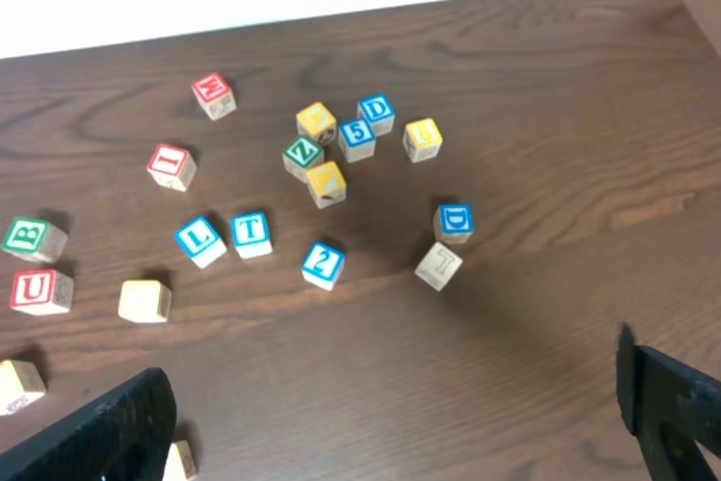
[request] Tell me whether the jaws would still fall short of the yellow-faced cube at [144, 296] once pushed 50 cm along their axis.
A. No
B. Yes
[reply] A. No
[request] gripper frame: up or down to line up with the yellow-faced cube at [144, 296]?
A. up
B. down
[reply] B. down
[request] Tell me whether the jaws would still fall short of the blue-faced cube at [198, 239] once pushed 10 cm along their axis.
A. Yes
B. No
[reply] A. Yes
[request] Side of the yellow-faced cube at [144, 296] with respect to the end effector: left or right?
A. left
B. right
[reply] A. left
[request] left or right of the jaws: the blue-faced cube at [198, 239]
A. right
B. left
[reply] B. left
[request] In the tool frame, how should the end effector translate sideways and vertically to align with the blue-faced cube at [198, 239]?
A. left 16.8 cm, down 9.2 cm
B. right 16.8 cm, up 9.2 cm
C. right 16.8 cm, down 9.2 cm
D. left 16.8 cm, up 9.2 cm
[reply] A. left 16.8 cm, down 9.2 cm
